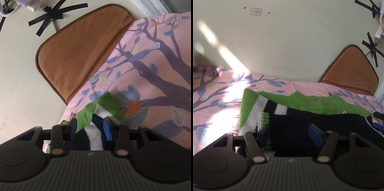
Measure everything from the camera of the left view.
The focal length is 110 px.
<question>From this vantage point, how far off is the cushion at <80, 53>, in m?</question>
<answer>0.321 meters</answer>
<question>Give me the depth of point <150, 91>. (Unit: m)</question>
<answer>0.133 meters</answer>
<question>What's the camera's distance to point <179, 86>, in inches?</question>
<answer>3.8 inches</answer>
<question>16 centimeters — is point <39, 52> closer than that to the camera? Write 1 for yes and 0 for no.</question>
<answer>0</answer>
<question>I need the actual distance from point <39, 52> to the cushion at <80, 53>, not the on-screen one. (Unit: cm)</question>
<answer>13.6 centimeters</answer>
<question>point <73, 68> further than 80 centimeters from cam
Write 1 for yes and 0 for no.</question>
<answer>0</answer>
